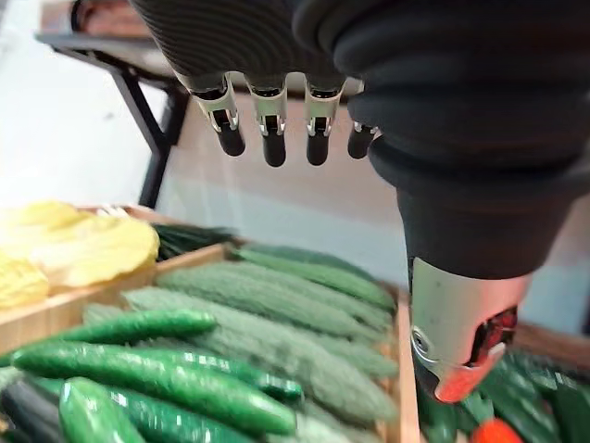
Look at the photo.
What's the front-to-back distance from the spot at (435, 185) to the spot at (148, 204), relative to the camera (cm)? roughly 87.9 cm
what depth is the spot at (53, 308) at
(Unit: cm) roughly 29.7 cm
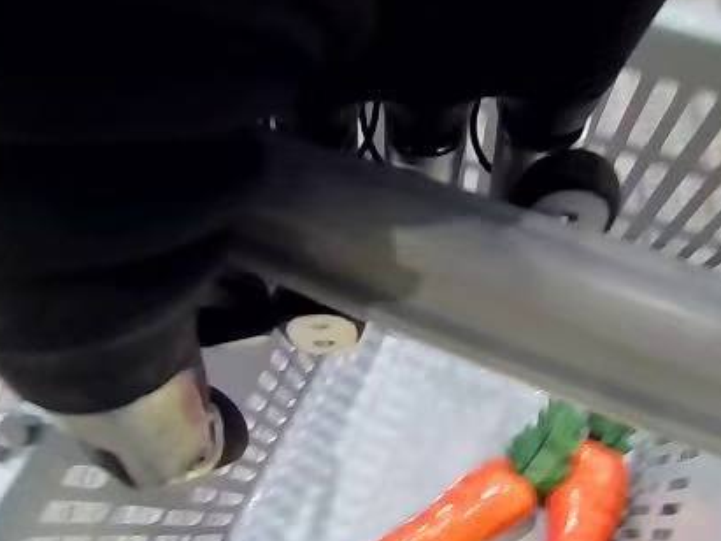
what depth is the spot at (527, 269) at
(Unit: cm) roughly 7.4 cm
